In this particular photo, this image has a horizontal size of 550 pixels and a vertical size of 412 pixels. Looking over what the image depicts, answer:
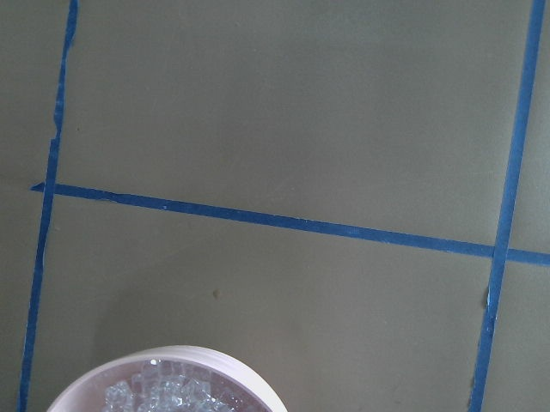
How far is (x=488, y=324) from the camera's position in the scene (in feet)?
1.09

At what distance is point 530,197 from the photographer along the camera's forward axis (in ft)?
1.07

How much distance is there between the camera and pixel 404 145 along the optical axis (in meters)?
0.34

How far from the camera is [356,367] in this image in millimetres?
343

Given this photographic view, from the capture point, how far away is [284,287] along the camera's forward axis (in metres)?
0.35

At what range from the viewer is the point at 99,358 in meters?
0.37

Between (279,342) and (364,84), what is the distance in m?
0.24

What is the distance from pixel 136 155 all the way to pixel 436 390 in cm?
33.3

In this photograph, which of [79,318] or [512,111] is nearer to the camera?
[512,111]

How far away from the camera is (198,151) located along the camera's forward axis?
35.5cm

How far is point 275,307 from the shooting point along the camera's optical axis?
35.0 centimetres

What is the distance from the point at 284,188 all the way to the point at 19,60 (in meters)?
0.28

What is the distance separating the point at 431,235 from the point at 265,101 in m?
0.18

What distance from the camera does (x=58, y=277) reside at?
371 millimetres

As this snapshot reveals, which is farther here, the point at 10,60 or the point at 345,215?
the point at 10,60

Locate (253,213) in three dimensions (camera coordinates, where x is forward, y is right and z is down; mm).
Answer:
(351, -20, 8)

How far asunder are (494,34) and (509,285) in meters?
0.21

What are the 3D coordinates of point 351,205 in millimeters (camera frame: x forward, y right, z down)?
(342, 65, 1)

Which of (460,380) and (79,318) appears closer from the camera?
(460,380)

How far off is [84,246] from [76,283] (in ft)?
0.12

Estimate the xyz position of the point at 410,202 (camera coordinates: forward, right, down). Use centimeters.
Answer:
(33.6, 11.4, -0.1)
